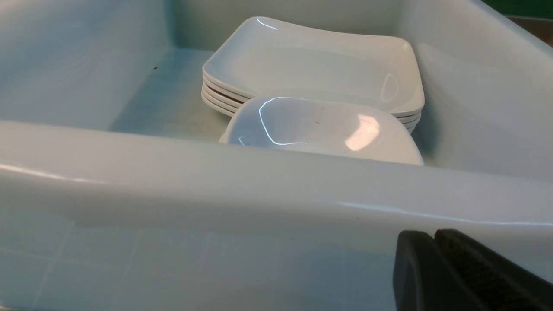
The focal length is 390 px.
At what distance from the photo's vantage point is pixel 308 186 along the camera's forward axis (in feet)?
0.415

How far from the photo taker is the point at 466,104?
357mm

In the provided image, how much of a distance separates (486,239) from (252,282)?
0.279ft

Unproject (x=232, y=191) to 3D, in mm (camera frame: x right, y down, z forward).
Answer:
(-14, 10, 121)

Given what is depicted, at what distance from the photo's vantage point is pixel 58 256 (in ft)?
0.518

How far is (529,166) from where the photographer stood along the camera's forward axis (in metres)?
0.268

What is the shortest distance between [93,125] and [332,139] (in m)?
0.234

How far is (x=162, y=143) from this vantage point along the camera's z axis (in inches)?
5.32

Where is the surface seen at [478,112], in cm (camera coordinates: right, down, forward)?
(17.2, -4.1, 33.7)

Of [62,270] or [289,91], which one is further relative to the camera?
[289,91]

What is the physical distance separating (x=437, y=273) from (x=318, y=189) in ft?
0.149

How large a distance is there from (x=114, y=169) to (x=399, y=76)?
0.400m

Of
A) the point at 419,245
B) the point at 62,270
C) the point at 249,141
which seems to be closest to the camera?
the point at 419,245

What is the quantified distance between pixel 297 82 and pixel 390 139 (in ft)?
0.618

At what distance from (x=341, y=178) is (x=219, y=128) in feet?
0.988

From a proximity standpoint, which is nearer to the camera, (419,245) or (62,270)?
(419,245)

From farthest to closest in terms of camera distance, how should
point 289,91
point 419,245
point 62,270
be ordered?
point 289,91
point 62,270
point 419,245

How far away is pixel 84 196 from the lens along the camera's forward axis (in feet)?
0.416

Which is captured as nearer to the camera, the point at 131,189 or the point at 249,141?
the point at 131,189

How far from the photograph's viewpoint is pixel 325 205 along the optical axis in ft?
0.403

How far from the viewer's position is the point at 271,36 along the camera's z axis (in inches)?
20.79

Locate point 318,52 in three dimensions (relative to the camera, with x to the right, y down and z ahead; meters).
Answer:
(0.053, -0.141, 0.511)

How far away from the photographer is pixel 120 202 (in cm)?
12.6
